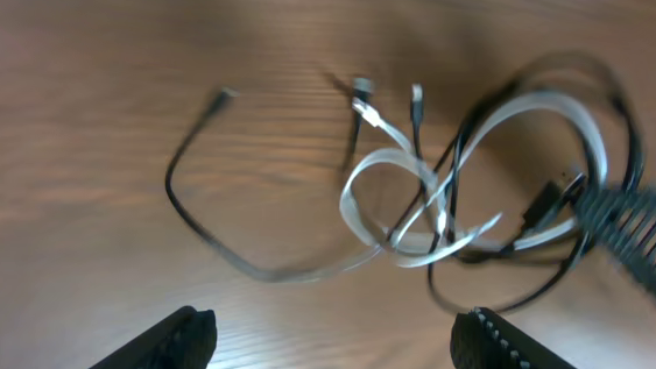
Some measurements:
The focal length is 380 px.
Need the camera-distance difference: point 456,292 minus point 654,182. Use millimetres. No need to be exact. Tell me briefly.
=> Just about -165 mm.
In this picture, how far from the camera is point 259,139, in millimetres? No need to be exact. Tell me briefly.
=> Approximately 354 mm.
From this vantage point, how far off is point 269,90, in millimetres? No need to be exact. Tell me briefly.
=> Approximately 362 mm.
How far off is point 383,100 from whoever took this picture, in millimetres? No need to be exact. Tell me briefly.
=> Somewhere near 409 mm.
